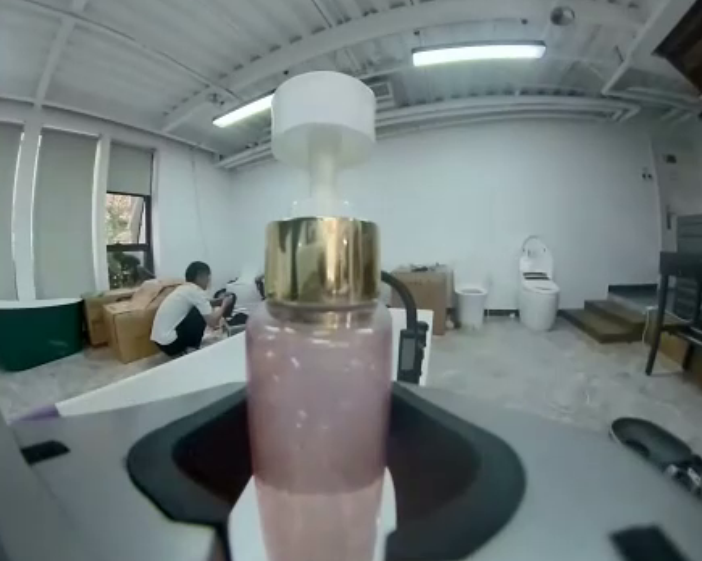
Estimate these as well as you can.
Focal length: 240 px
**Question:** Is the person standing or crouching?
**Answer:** The person is crouching.

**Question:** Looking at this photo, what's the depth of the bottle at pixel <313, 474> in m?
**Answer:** roughly 0.08 meters

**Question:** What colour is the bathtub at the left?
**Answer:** The bathtub is dark green on the outside with a white rim.

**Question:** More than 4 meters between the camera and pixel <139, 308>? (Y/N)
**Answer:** N

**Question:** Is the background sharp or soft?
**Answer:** Somewhat soft and blurry

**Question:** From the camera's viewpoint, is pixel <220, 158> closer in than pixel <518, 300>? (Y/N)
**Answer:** N

